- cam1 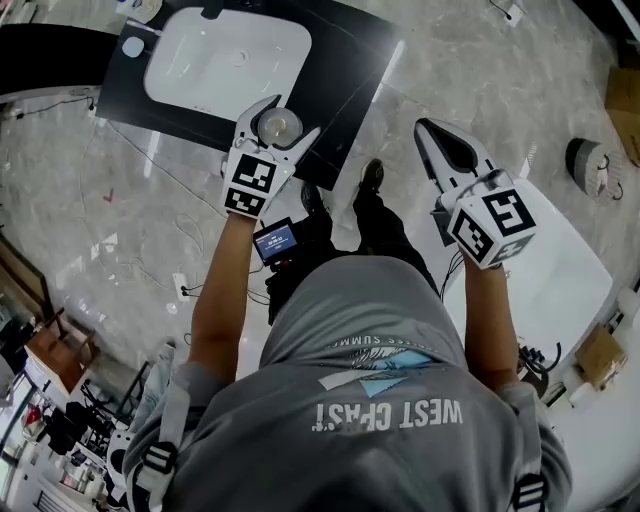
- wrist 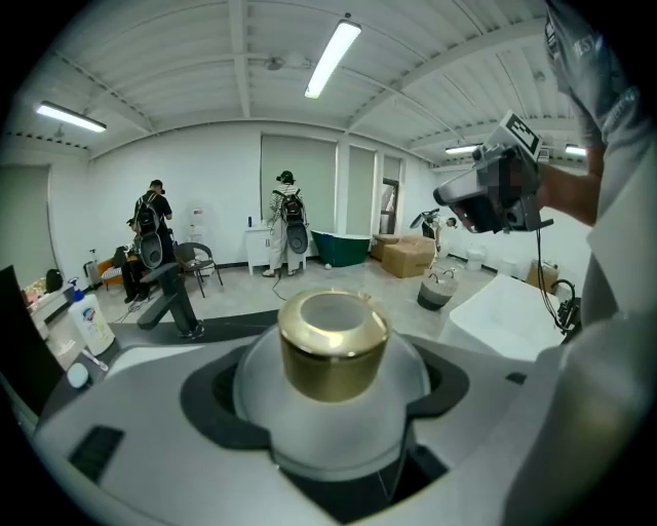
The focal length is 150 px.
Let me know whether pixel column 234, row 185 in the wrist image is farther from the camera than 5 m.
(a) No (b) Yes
(a)
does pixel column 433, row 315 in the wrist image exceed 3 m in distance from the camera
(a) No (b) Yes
(a)
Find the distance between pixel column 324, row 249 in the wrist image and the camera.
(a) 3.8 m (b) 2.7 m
(b)
